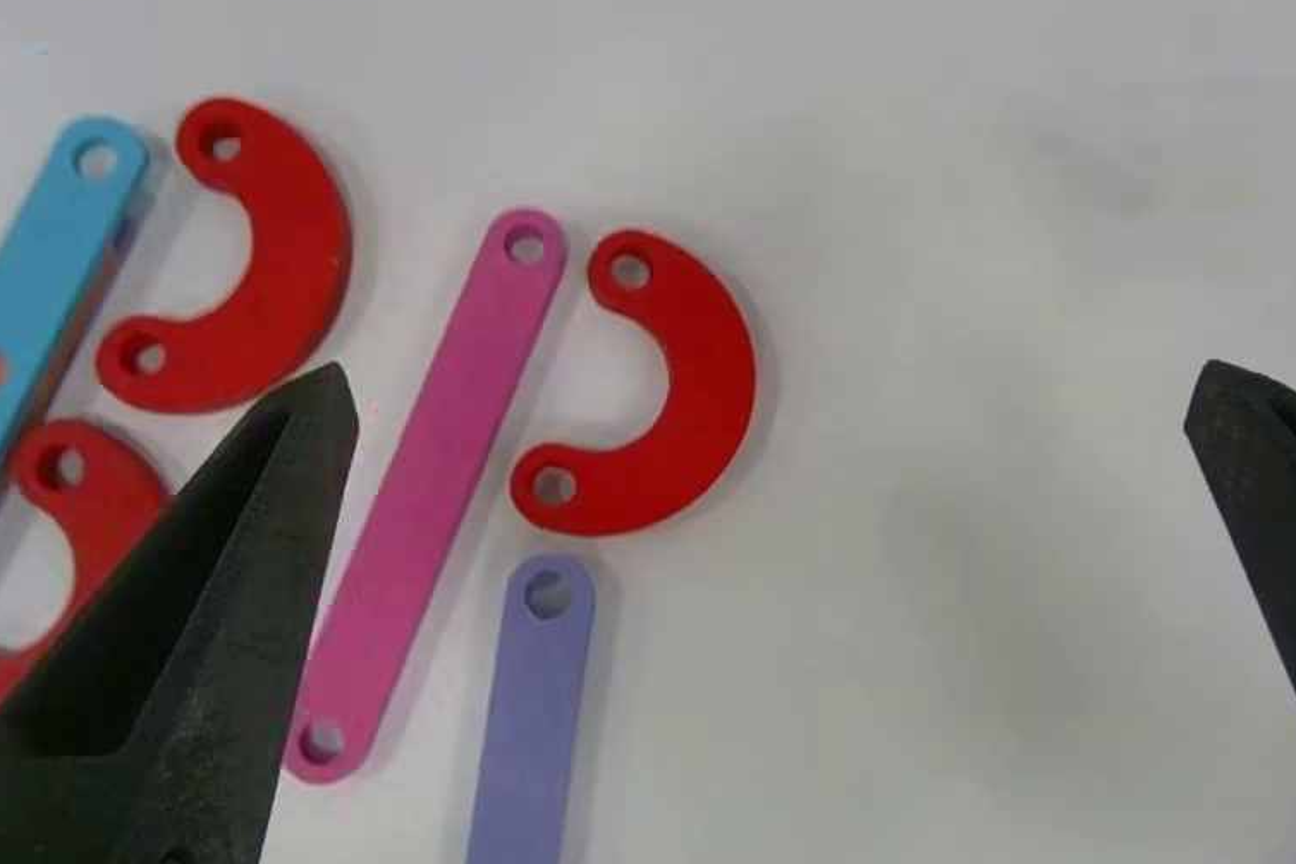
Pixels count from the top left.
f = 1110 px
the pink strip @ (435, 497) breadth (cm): 2
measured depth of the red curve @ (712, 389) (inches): 10
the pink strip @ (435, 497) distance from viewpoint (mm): 234
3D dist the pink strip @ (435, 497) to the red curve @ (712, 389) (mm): 63
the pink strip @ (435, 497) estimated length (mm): 129
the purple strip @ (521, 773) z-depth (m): 0.22
